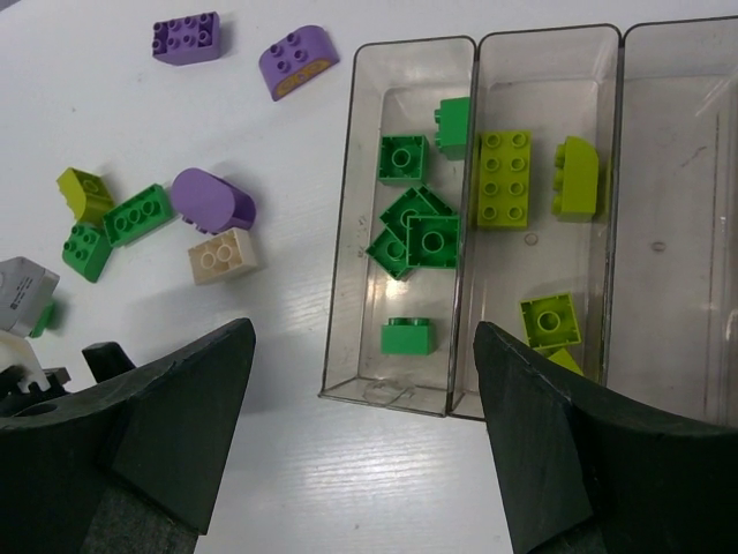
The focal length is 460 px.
The containers at x=475, y=69 — depth? Roughly is fine. Spell it out. twenty-seven centimetres
I need to know: is the surface at x=171, y=189 over 19 centimetres from the camera? True or false? true
Is the surface at x=190, y=533 less than 20 centimetres away from where the picture was taken? True or false? true
quick check: the surface at x=99, y=156 or the surface at x=435, y=55 closer to cam? the surface at x=435, y=55
Estimate the true distance between the surface at x=87, y=89 and the containers at x=475, y=69. Roughly is fine. Spell it out. thirty-eight centimetres
Estimate how far from the lens the surface at x=663, y=61 is. Roughly is fine. Spell it out. twenty-eight centimetres
distance from the surface at x=435, y=55 to the surface at x=663, y=61? Roughly is fine. Spell it out. fourteen centimetres
Quick one: the surface at x=527, y=458 or the surface at x=87, y=89, which is farther out from the camera? the surface at x=87, y=89
